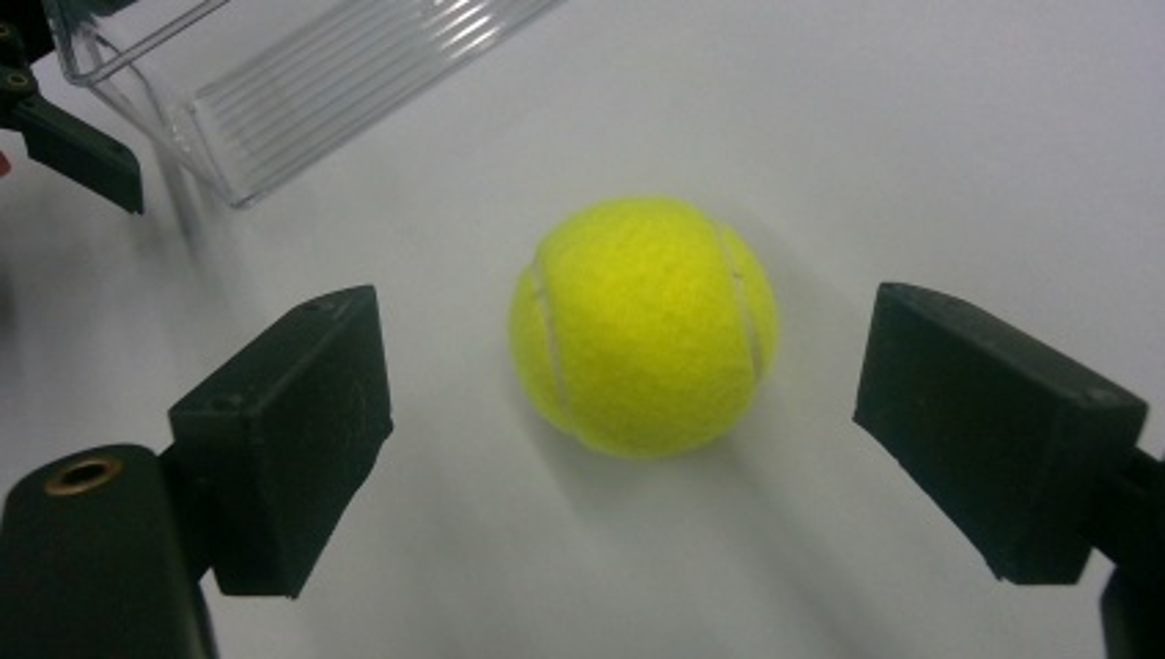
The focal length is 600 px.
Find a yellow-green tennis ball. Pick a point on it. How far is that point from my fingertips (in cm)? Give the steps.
Where the fingertips would meet: pixel (628, 364), depth ≈ 11.2 cm
Yellow-green tennis ball: pixel (644, 308), depth ≈ 12.4 cm
Forward = object depth - fingertip depth = 12.4 - 11.2 = 1.2 cm
Right of the fingertips ≈ 0.4 cm
Down from the fingertips ≈ -1.1 cm
Total distance = √(forward² + right² + down²) = √(1.2² + 0.4² + (-1.1)²) = 1.7 cm
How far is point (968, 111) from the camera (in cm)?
20.3
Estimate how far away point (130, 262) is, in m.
0.264
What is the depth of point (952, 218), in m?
0.187
